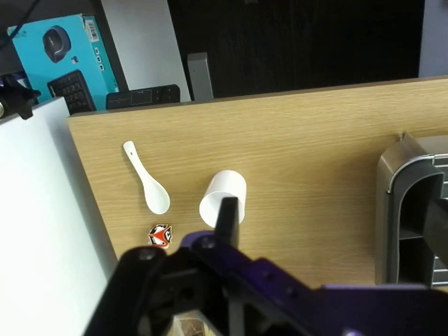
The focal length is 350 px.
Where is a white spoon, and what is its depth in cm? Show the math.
Pixel: (156, 194)
Edges: (128, 141), (164, 213)
Size in the image = √((164 − 128)² + (213 − 141)²) = 80 px
Physical size ≈ 14.6 cm
Distance from the camera = focal length × physical size ÷ size in the image = 350 × 14.6 ÷ 80 = 63.9 cm
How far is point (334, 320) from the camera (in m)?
0.073
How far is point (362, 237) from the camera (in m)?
0.668
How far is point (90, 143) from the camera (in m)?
0.588
